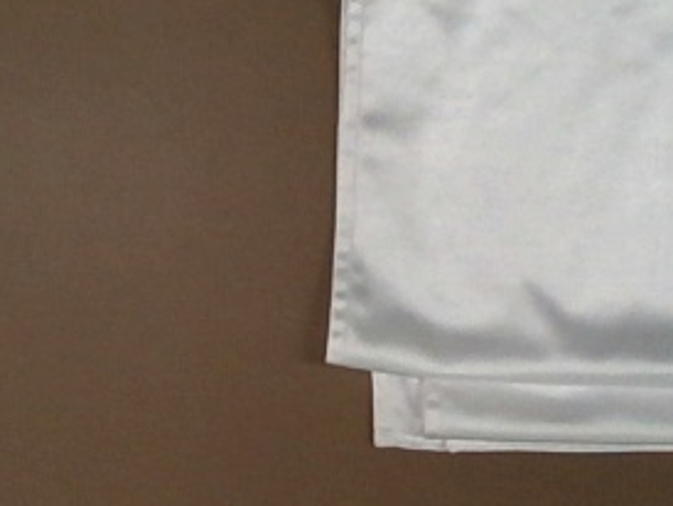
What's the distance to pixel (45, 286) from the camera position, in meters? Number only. 0.60
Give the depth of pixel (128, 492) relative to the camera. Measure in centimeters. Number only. 60
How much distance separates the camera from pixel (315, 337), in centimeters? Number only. 59
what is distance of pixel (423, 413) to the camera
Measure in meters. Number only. 0.58
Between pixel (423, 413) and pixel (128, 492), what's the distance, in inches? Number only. 8
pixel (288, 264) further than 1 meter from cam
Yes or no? no
